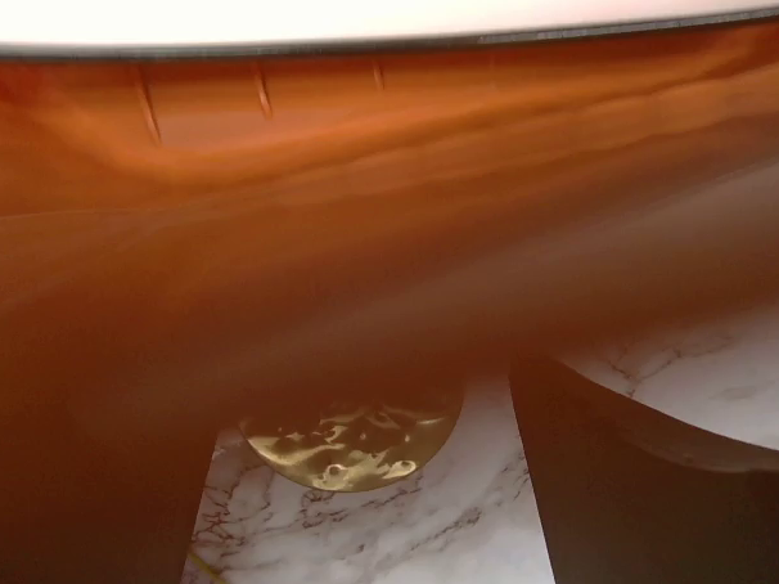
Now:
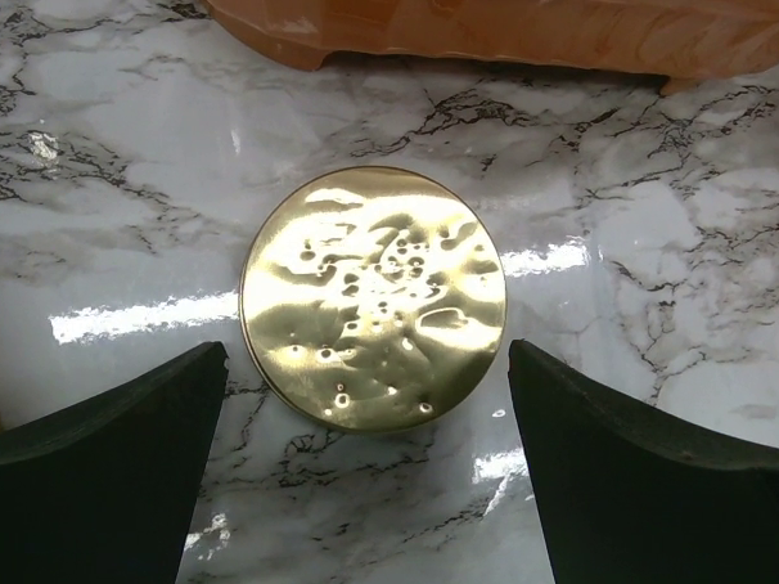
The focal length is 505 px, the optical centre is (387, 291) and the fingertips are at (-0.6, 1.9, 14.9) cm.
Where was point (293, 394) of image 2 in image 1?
[291, 474]
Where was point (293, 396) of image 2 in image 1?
[292, 476]
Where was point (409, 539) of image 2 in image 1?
[415, 547]
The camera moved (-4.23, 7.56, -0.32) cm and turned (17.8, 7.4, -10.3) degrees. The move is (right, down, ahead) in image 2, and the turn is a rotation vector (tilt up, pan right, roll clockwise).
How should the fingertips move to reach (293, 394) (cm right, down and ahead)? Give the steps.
Match in image 1: (291, 474)
Lens distortion: small
Without the rotation = (291, 474) rotated by (-17.8, -7.4, 10.3) degrees = (141, 661)
Parallax in y = 661 − 394 = 267 px
Pixels from centre = 661 − 291 = 370 px
Depth = (focal length × move down − pixels from centre × move ahead) / parallax = (505 × 7.56 − 370 × (-0.32)) / 267 = (3817.8 − (-118.4)) / 267 = 3936.2 / 267 = 14.7 cm
Right of the camera = (x − centre x) × depth / focal length = (293 − 387) × 14.7 / 505 = -2.7 cm
Down from the camera = (y − centre y) × depth / focal length = (394 − 291) × 14.7 / 505 = 3.0 cm
From the fingertips = (right, down, depth) − fingertips = (-2.7, 3.0, 14.7) − (-0.6, 1.9, 14.9) = (-2.1, 1.1, -0.2) cm
Between the fingers? maybe
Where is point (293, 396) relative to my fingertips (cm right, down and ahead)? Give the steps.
Match in image 1: (292, 476)
Lens distortion: small
Without the rotation = (292, 476) rotated by (-17.8, -7.4, 10.3) degrees = (141, 664)
Parallax in y = 664 − 396 = 268 px
Pixels from centre = 664 − 291 = 373 px
Depth = (focal length × move down − pixels from centre × move ahead) / parallax = (505 × 7.56 − 373 × (-0.32)) / 268 = (3817.8 − (-119.36)) / 268 = 3937.16 / 268 = 14.7 cm
Right of the camera = (x − centre x) × depth / focal length = (293 − 387) × 14.7 / 505 = -2.7 cm
Down from the camera = (y − centre y) × depth / focal length = (396 − 291) × 14.7 / 505 = 3.1 cm
From the fingertips = (right, down, depth) − fingertips = (-2.7, 3.1, 14.7) − (-0.6, 1.9, 14.9) = (-2.1, 1.2, -0.2) cm
Between the fingers? maybe
